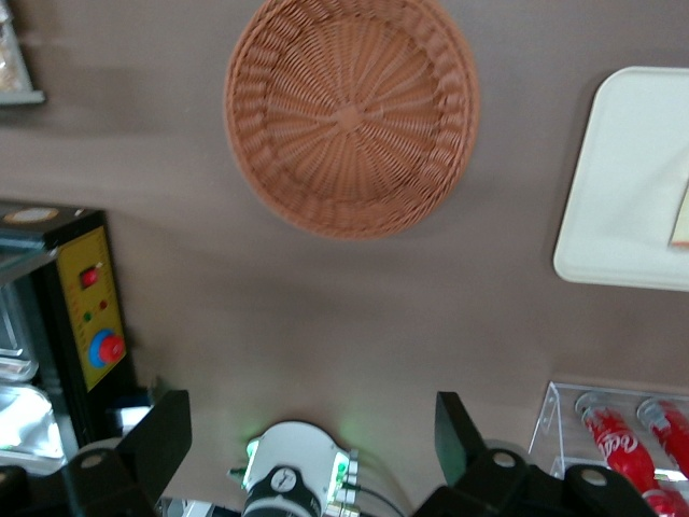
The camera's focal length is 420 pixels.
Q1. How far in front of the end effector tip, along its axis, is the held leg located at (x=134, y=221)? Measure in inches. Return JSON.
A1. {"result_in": null}

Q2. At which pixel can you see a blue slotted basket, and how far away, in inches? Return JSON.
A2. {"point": null, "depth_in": null}

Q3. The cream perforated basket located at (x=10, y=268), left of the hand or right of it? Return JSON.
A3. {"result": null}

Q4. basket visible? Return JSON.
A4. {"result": true}

